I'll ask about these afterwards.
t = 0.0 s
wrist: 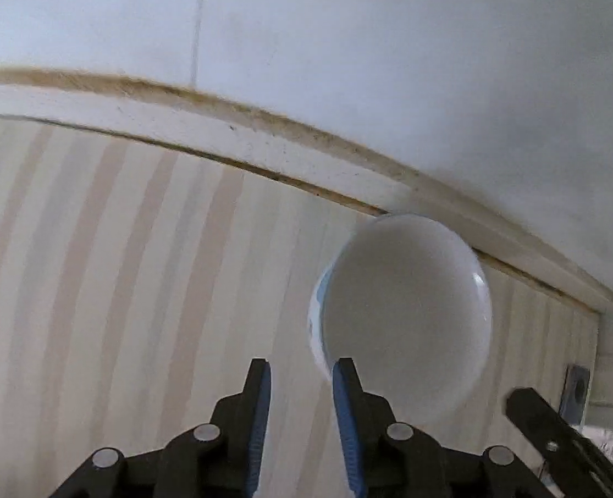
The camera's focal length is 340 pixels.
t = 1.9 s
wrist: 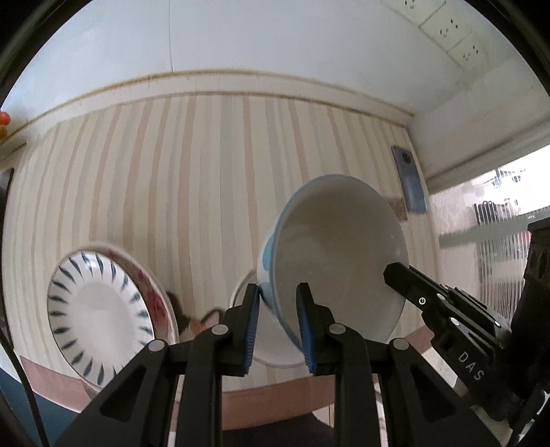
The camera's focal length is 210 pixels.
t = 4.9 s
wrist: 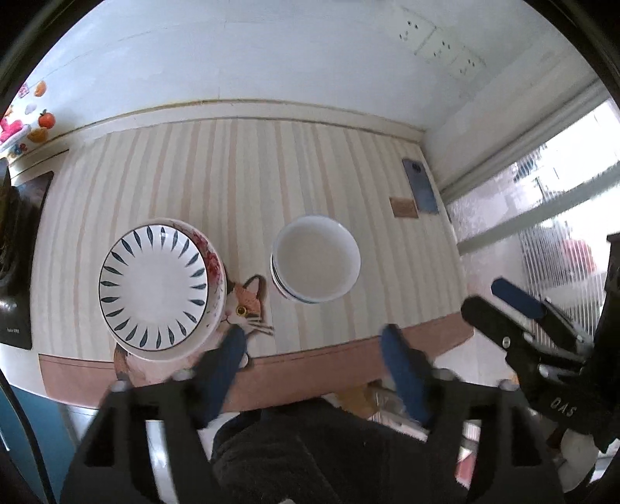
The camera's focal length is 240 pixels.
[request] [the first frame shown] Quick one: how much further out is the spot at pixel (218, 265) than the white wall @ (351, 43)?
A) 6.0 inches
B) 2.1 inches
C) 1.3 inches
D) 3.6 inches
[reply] B
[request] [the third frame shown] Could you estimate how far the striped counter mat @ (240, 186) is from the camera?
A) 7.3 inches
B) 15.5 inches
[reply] B
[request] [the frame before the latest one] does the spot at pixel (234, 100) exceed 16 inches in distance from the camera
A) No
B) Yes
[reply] A
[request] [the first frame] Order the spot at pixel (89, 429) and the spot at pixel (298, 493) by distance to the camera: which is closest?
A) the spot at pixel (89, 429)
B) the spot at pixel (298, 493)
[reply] A
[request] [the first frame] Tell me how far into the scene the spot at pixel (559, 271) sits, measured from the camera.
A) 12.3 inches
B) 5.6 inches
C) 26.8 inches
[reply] A
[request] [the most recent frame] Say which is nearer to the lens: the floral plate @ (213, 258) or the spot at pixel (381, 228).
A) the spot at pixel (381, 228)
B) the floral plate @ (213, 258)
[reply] B
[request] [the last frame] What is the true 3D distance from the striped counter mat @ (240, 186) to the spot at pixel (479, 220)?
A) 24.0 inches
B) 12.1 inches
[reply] A
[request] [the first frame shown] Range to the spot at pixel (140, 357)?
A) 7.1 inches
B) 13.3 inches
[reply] A
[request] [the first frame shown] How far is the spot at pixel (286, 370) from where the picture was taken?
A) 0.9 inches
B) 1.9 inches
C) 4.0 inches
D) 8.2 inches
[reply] D
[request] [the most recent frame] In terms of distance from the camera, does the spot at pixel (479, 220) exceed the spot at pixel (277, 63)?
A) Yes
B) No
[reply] A
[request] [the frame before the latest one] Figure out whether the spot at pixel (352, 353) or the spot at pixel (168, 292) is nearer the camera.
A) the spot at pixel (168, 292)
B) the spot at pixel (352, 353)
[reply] B
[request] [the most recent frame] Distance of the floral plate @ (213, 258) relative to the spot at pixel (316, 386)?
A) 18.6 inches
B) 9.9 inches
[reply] B
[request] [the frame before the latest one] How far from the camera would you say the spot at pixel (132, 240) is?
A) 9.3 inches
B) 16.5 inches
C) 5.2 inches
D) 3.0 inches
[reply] A
